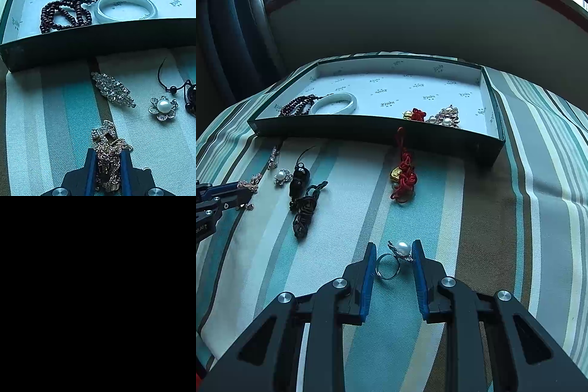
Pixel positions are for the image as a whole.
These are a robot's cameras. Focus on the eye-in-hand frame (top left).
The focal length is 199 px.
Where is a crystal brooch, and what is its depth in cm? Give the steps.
Pixel: (114, 89)
Edge pixels: (106, 98), (120, 82)
Size in pixels = √((120 − 106)² + (98 − 82)²) = 21 px
Real size ≈ 1.6 cm
Depth = focal length × real size / size in pixels = 199 × 1.6 / 21 = 15.2 cm
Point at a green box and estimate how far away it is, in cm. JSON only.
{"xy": [135, 40], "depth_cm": 16.3}
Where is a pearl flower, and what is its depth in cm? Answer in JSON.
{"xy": [163, 107], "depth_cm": 14.1}
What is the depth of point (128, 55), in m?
0.173
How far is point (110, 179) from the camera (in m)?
0.120
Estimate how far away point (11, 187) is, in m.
0.118
